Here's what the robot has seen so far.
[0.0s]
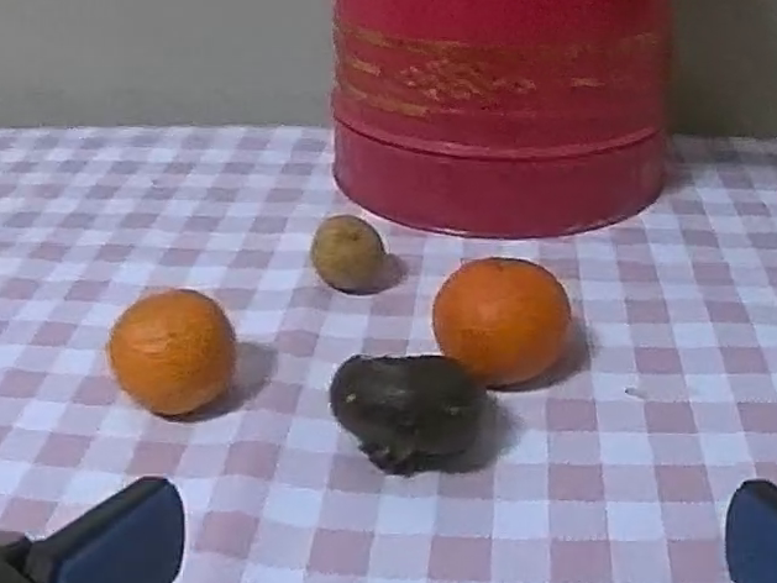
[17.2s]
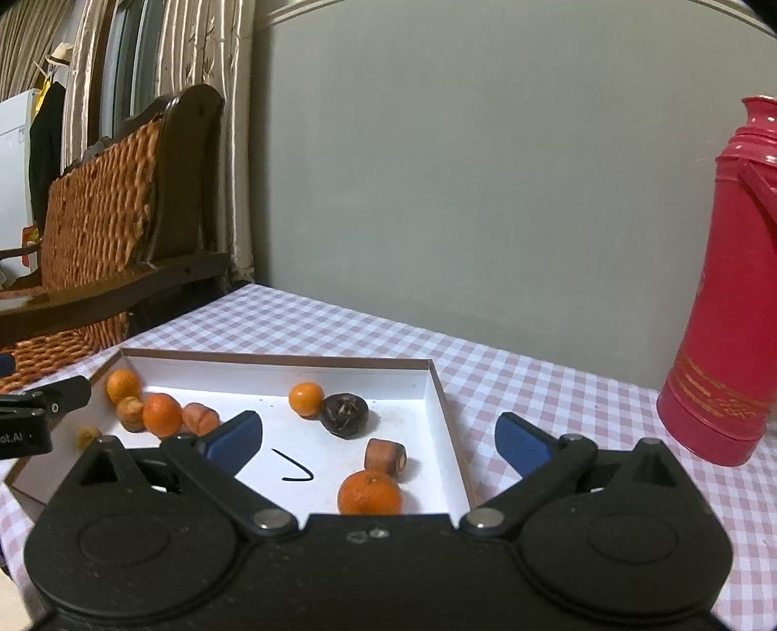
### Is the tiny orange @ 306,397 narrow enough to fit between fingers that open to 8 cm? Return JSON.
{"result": true}

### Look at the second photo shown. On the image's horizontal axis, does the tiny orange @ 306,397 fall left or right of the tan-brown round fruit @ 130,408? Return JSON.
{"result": "right"}

